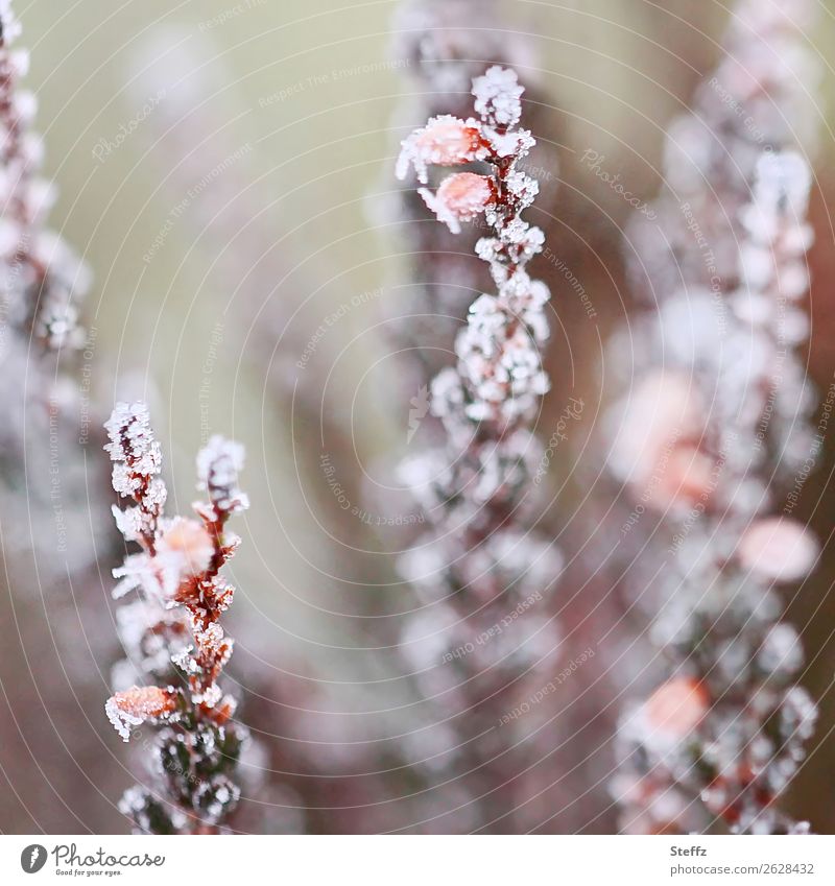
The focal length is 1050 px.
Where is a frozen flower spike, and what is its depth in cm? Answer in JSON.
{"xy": [723, 457], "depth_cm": 6.6}
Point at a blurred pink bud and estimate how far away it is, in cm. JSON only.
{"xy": [778, 549], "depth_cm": 6.6}
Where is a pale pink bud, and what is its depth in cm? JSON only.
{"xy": [440, 145], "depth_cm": 6.4}
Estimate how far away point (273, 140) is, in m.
0.065
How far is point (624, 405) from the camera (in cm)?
6.6
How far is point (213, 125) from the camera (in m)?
0.065
